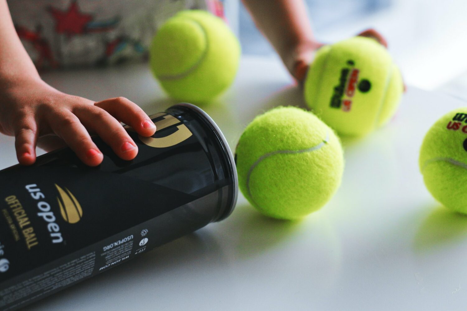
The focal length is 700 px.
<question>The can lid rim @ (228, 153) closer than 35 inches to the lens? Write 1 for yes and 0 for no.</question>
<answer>1</answer>
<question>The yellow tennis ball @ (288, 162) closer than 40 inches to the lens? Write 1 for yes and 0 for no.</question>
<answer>1</answer>
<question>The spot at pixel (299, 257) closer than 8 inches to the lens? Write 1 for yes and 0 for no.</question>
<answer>0</answer>
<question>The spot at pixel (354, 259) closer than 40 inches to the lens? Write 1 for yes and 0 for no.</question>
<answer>1</answer>
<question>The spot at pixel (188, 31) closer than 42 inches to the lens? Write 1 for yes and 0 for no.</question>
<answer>1</answer>
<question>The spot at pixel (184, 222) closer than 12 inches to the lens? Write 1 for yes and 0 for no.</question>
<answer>0</answer>
